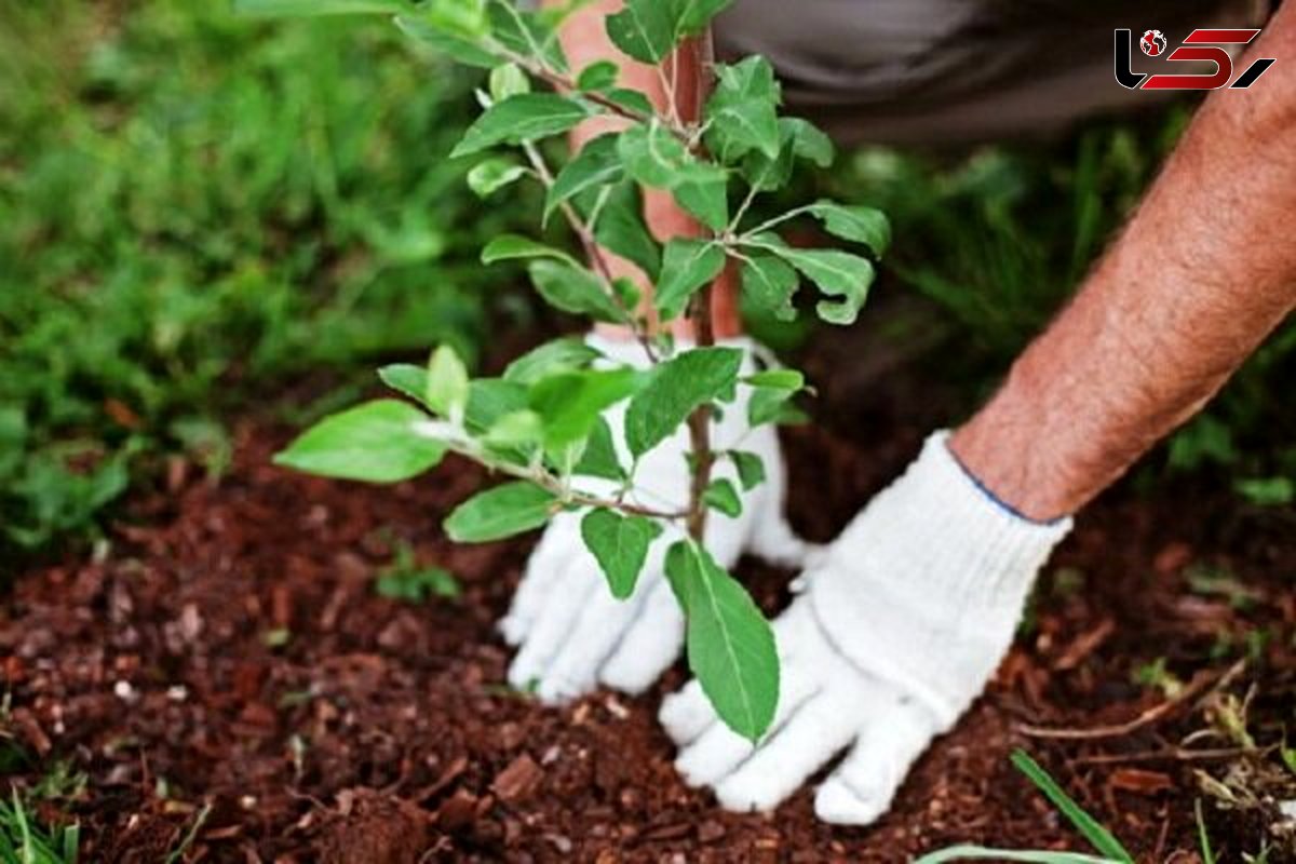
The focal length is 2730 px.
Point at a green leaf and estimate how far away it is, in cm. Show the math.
Position in the image: (726, 642)
Opposite edges: (685, 540), (763, 732)
Size in pixels = sqrt((763 - 685)**2 + (732 - 540)**2) = 207 px
Actual size ~ 8.9 cm
Depth = focal length * actual size / size in pixels = 2730 * 8.9 / 207 = 117.4 cm
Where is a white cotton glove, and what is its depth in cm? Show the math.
Position in the image: (879, 645)
Opposite edges: (734, 809), (1003, 505)
Size in pixels = sqrt((1003 - 734)**2 + (809 - 505)**2) = 406 px
Actual size ~ 19.8 cm
Depth = focal length * actual size / size in pixels = 2730 * 19.8 / 406 = 133.1 cm
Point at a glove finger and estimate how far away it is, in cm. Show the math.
Position in the image: (791, 755)
Opposite edges: (726, 809), (850, 705)
Size in pixels = sqrt((850 - 726)**2 + (809 - 705)**2) = 162 px
Actual size ~ 7.9 cm
Depth = focal length * actual size / size in pixels = 2730 * 7.9 / 162 = 133.1 cm
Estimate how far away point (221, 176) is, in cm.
177.9
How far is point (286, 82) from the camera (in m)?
1.86
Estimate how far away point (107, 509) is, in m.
1.50
